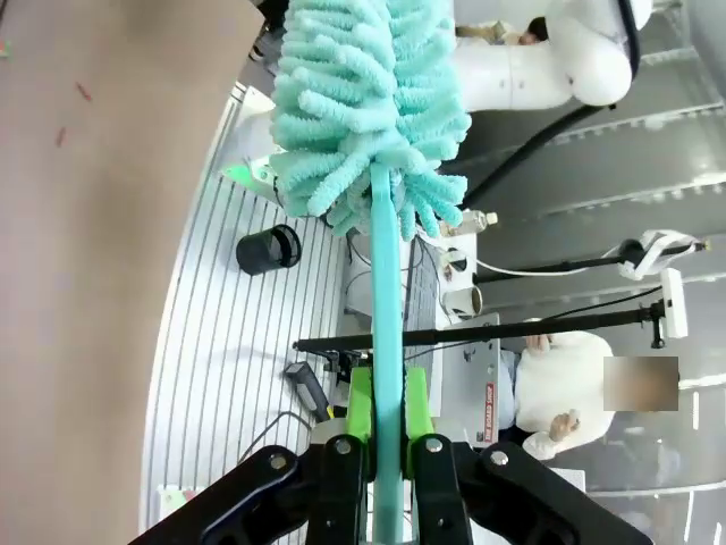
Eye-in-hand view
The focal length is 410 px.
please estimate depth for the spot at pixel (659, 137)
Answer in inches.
Looks like 87.1 inches.
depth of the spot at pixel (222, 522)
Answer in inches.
I'd say 3.0 inches.
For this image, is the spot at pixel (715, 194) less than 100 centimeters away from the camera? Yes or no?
No.
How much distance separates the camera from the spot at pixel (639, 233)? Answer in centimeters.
Its depth is about 221.2 centimeters.
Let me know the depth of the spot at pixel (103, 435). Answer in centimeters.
Approximately 39.6 centimeters.
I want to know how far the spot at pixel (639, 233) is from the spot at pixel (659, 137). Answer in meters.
Around 0.744 meters, point to point.
